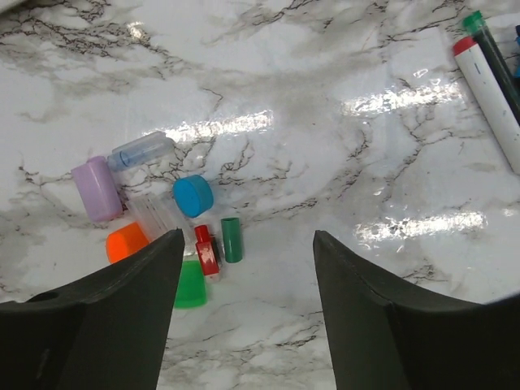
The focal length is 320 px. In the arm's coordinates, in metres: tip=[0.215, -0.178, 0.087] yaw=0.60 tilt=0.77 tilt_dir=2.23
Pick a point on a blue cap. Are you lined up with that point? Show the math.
Blue cap: pixel (192, 191)
Spot straight below the gripper: (259, 214)
Offset right in the picture ≈ -0.039 m
Offset up in the picture ≈ 0.019 m
Picture right, in the arm's axes = (cos(yaw), sin(yaw)) = (cos(0.60), sin(0.60)) = (0.825, 0.565)
Picture up, in the arm's axes = (-sin(yaw), cos(yaw)) = (-0.565, 0.825)
Move = offset right × picture right + offset up × picture up = -0.039 × (0.825, 0.565) + 0.019 × (-0.565, 0.825) = (-0.043, -0.006) m
Goal = tip + move = (0.215, -0.178) + (-0.043, -0.006) = (0.172, -0.184) m
Length of the move = √((-0.043)² + (-0.006)²) = 0.043 m
Lined up (within 0.02 m)? 0.043 ≥ 0.02, so no
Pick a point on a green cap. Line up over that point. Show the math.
Green cap: pixel (231, 233)
Spot straight below the gripper: (259, 214)
Offset right in the picture ≈ -0.019 m
Offset up in the picture ≈ -0.012 m
Picture right, in the arm's axes = (cos(yaw), sin(yaw)) = (cos(0.60), sin(0.60)) = (0.825, 0.565)
Picture up, in the arm's axes = (-sin(yaw), cos(yaw)) = (-0.565, 0.825)
Move = offset right × picture right + offset up × picture up = -0.019 × (0.825, 0.565) + (-0.012) × (-0.565, 0.825) = (-0.009, -0.021) m
Goal = tip + move = (0.215, -0.178) + (-0.009, -0.021) = (0.206, -0.199) m
Length of the move = √((-0.009)² + (-0.021)²) = 0.023 m
Already lined up (within 0.02 m)? 0.023 ≥ 0.02, so no
